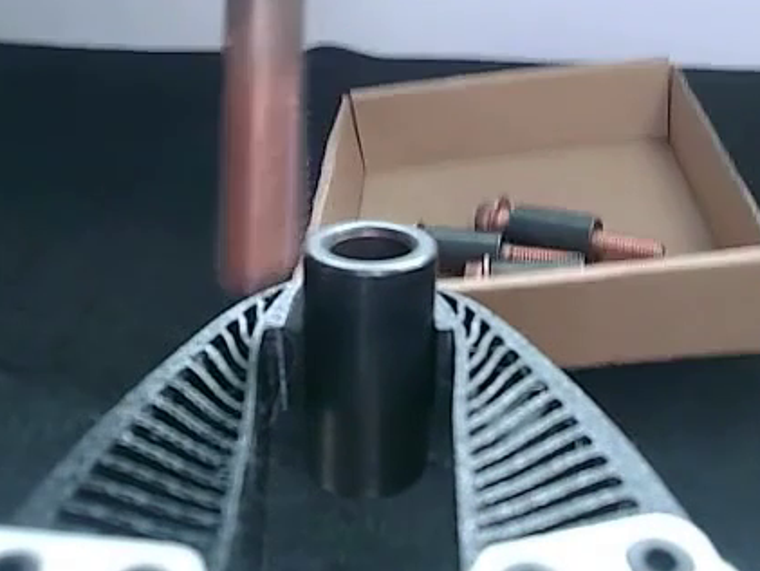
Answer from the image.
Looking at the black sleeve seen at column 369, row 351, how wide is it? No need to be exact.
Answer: roughly 2 centimetres
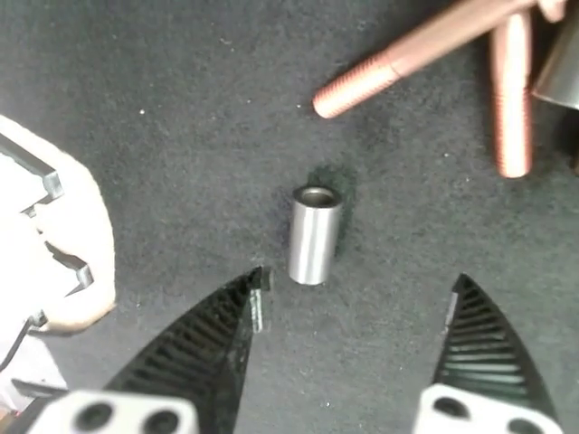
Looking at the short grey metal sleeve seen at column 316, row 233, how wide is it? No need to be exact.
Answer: roughly 2 centimetres
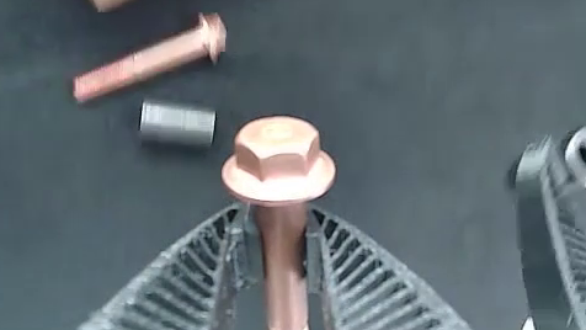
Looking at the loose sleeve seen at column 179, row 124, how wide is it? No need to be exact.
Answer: roughly 2 centimetres
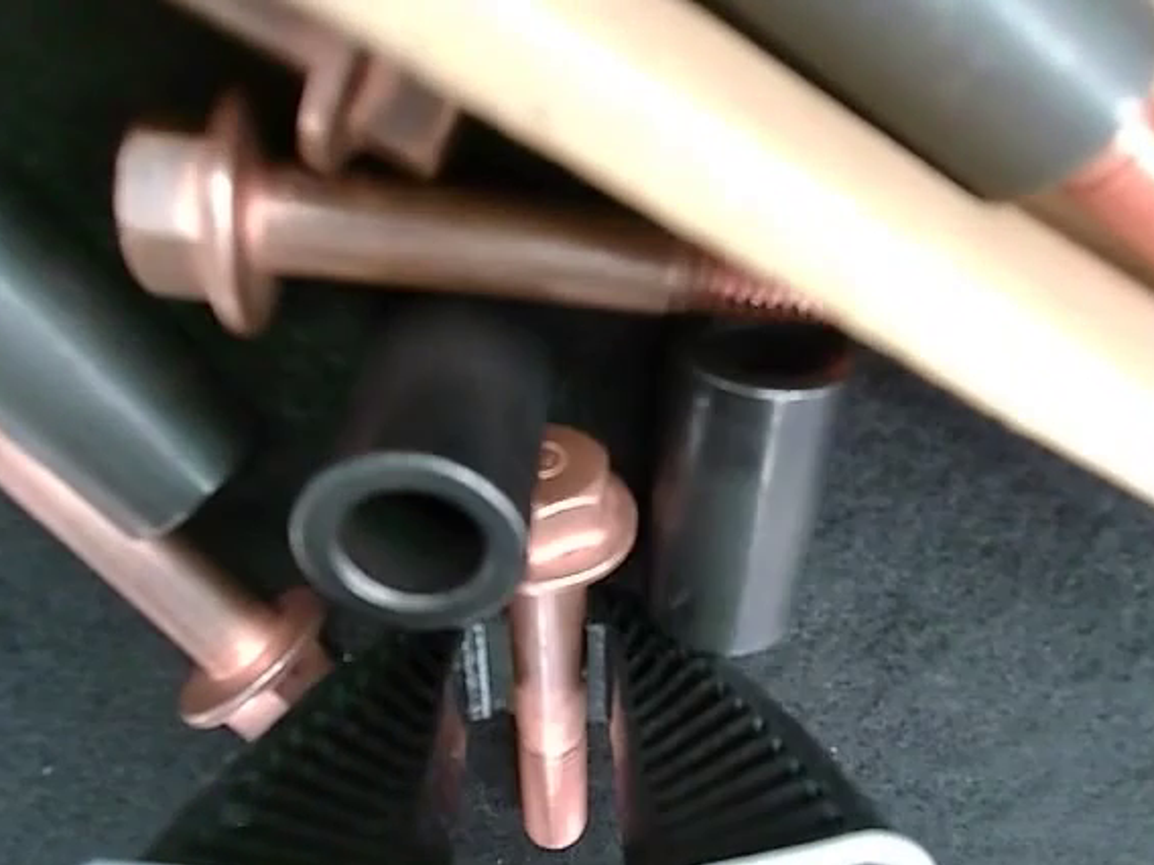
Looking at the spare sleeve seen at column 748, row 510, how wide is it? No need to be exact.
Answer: roughly 2 centimetres
